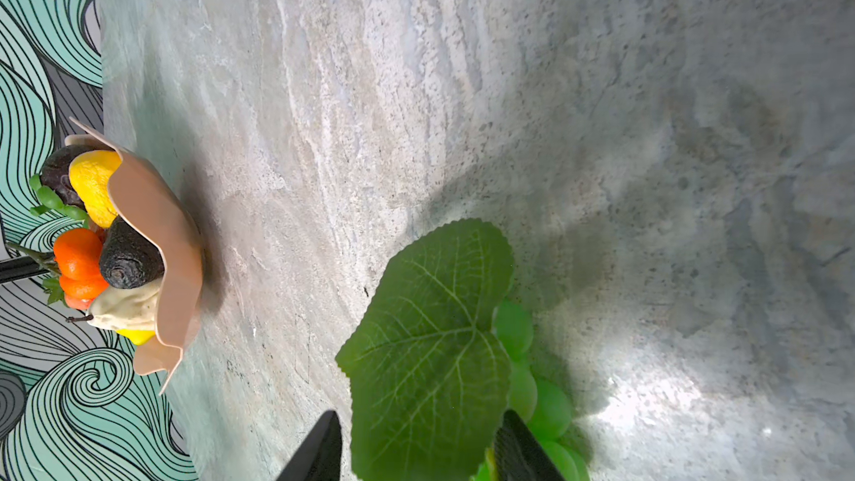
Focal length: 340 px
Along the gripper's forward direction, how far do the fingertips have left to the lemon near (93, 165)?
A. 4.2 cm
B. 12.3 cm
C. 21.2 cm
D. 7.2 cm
C
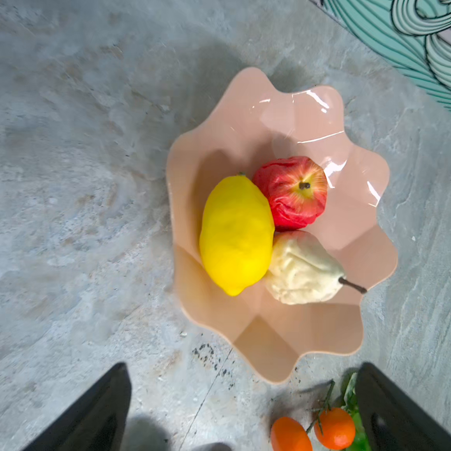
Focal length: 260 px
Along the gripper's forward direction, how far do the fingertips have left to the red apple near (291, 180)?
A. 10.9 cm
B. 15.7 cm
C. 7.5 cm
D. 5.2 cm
B
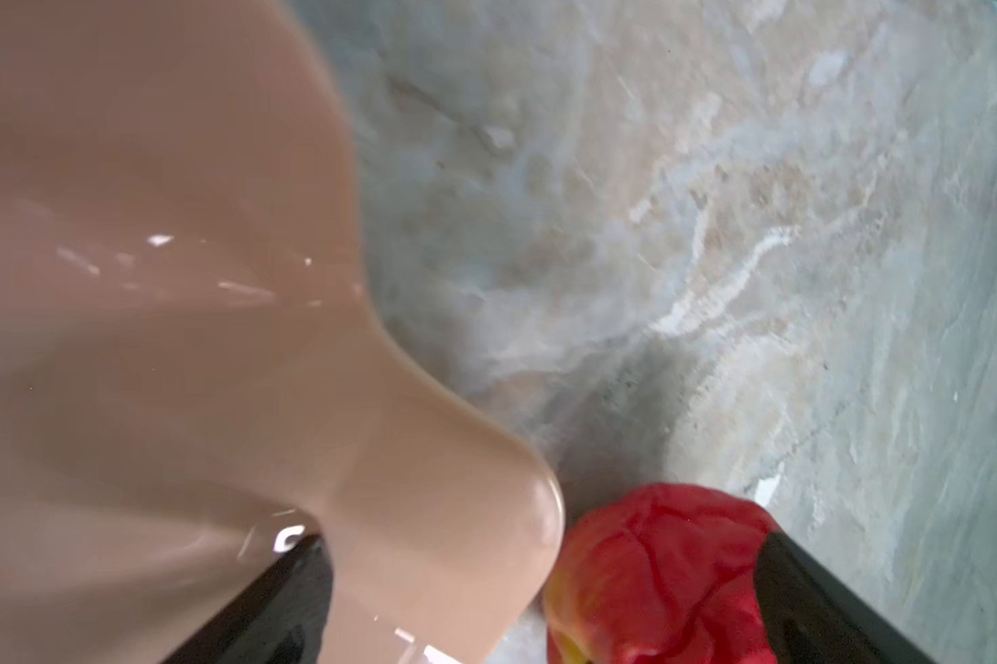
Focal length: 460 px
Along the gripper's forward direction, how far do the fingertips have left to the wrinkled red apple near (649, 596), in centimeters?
0.6 cm.
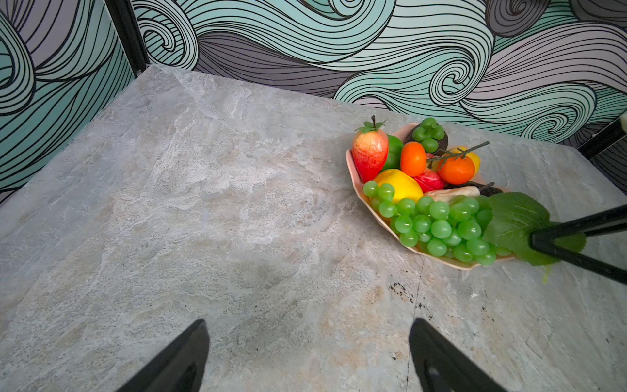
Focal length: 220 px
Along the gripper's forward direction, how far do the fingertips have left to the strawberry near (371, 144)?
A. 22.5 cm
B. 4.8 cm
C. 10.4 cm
A
